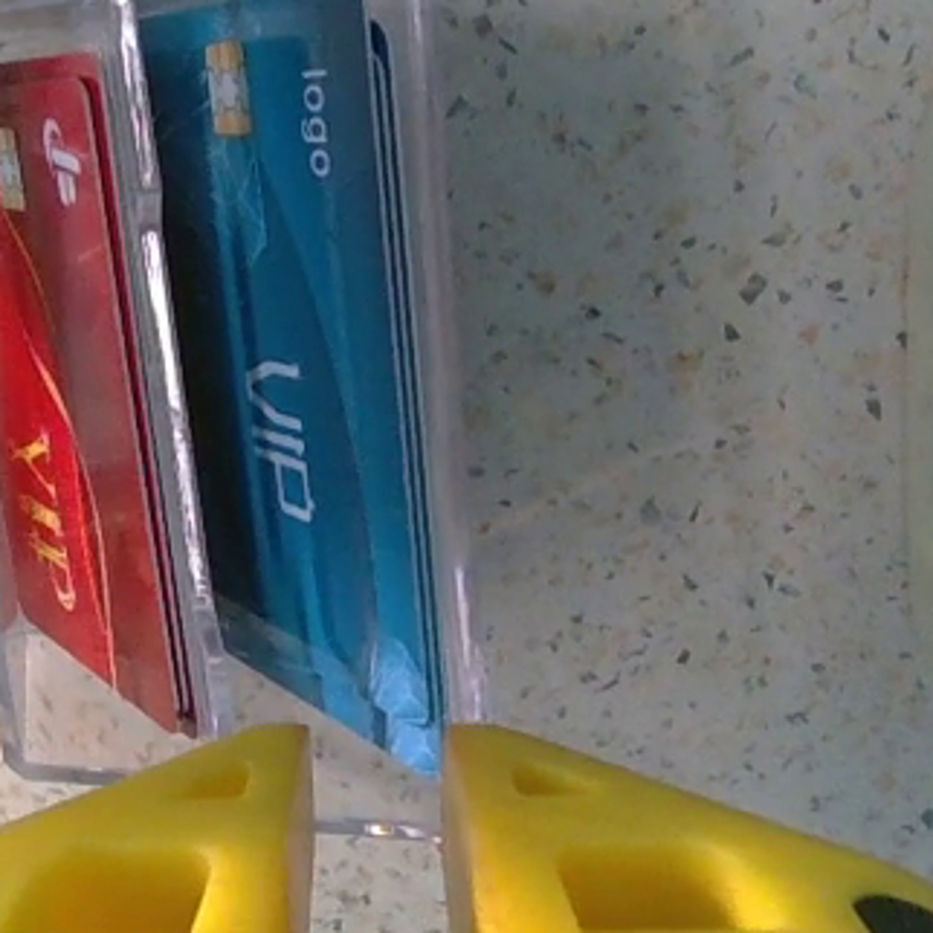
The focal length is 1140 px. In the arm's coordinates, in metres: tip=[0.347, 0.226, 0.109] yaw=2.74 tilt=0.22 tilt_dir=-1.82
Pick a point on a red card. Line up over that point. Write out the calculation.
Red card: at (73, 392)
Spot straight below the gripper: (386, 588)
Offset right in the picture ≈ -0.041 m
Offset up in the picture ≈ 0.016 m
Picture right, in the arm's axes = (cos(yaw), sin(yaw)) = (cos(2.74), sin(2.74)) = (-0.920, 0.391)
Picture up, in the arm's axes = (-sin(yaw), cos(yaw)) = (-0.391, -0.920)
Move = offset right × picture right + offset up × picture up = -0.041 × (-0.920, 0.391) + 0.016 × (-0.391, -0.920) = (0.031, -0.031) m
Goal = tip + move = (0.347, 0.226) + (0.031, -0.031) = (0.378, 0.195) m
Length of the move = √(0.031² + (-0.031)²) = 0.044 m
Lined up to begin with (within 0.02 m)? 0.044 ≥ 0.02, so no
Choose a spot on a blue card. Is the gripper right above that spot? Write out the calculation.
Blue card: at (299, 378)
Spot straight below the gripper: (386, 588)
Offset right in the picture ≈ -0.009 m
Offset up in the picture ≈ 0.022 m
Picture right, in the arm's axes = (cos(yaw), sin(yaw)) = (cos(2.74), sin(2.74)) = (-0.920, 0.391)
Picture up, in the arm's axes = (-sin(yaw), cos(yaw)) = (-0.391, -0.920)
Move = offset right × picture right + offset up × picture up = -0.009 × (-0.920, 0.391) + 0.022 × (-0.391, -0.920) = (0.000, -0.024) m
Goal = tip + move = (0.347, 0.226) + (0.000, -0.024) = (0.347, 0.202) m
Length of the move = √(0.000² + (-0.024)²) = 0.024 m
Lined up (within 0.02 m)? 0.024 ≥ 0.02, so no
